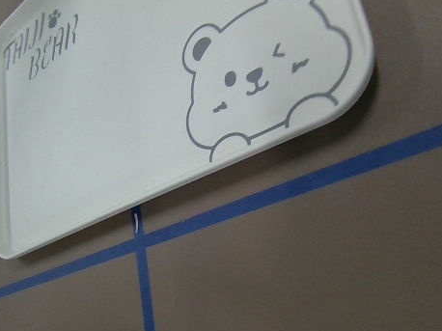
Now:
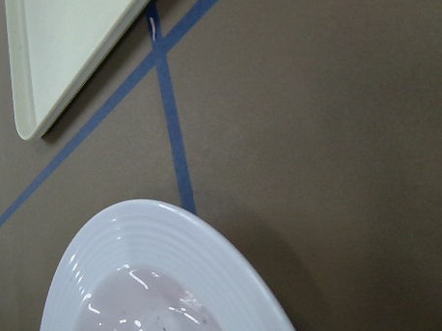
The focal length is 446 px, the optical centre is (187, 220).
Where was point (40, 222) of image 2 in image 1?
[5, 328]
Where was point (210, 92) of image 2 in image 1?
[180, 296]
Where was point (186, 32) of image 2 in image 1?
[164, 241]
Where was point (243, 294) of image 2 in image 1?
out of view
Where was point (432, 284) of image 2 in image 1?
out of view
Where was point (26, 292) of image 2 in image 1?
out of view
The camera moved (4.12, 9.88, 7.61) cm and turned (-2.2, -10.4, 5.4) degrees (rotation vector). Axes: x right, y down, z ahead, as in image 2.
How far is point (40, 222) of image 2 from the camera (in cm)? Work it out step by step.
In image 1: (5, 328)
Lens distortion: small
With the camera's turn undone = (5, 328) rotated by (2.2, 10.4, -5.4) degrees = (104, 317)
Shift in y = 317 - 222 = 95 px
Pixels from centre = 317 - 220 = 97 px
Depth = (focal length * move down - pixels from centre * move ahead) / shift = (446 * 9.88 - 97 * 7.61) / 95 = (4406.48 - 738.17) / 95 = 3668.31 / 95 = 38.6 cm
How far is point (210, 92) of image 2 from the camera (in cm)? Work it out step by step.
In image 1: (180, 296)
Lens distortion: small
With the camera's turn undone = (180, 296) rotated by (2.2, 10.4, -5.4) degrees = (268, 276)
Shift in y = 276 - 92 = 184 px
Pixels from centre = 276 - 220 = 56 px
Depth = (focal length * move down - pixels from centre * move ahead) / shift = (446 * 9.88 - 56 * 7.61) / 184 = (4406.48 - 426.16) / 184 = 3980.32 / 184 = 21.6 cm
